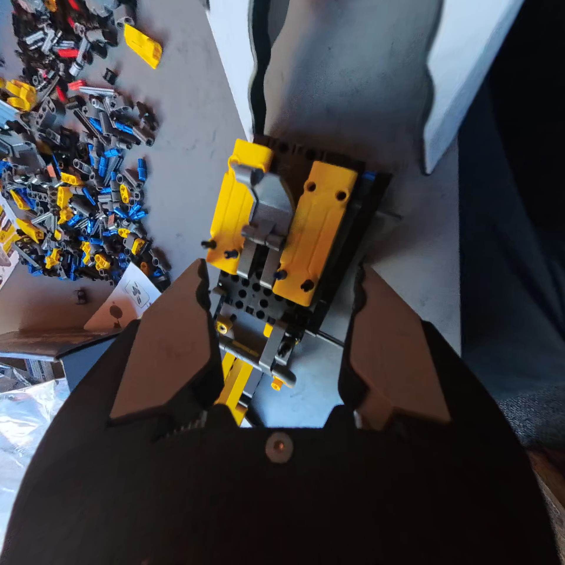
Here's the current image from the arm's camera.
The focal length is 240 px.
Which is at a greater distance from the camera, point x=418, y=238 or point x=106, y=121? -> point x=106, y=121
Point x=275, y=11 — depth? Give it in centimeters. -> 11.7
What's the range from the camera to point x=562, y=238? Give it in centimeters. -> 17.5
